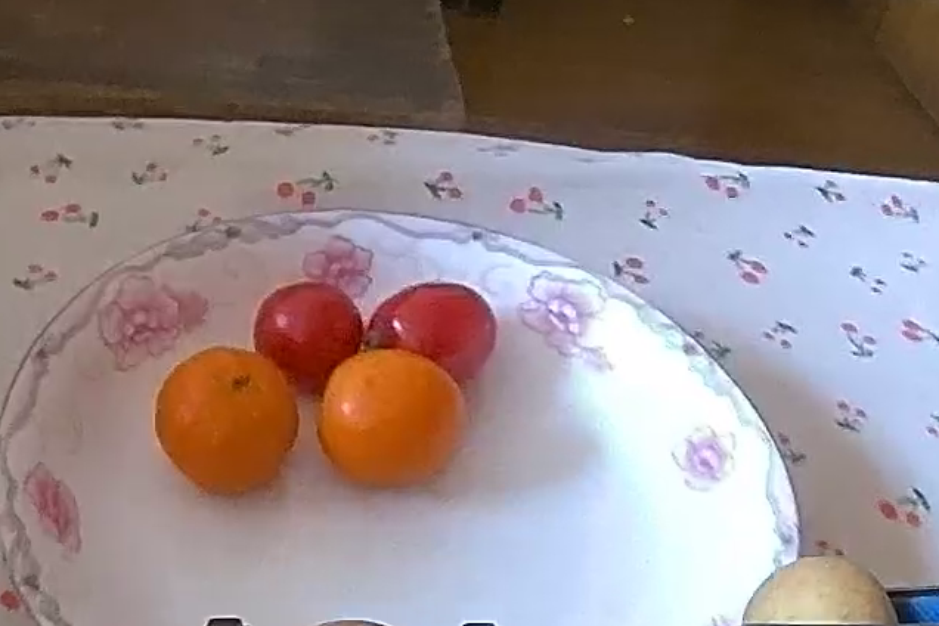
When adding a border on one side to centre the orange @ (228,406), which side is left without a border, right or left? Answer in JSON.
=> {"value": "right"}
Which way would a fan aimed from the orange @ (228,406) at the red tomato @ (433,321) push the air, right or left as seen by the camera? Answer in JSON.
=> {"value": "right"}
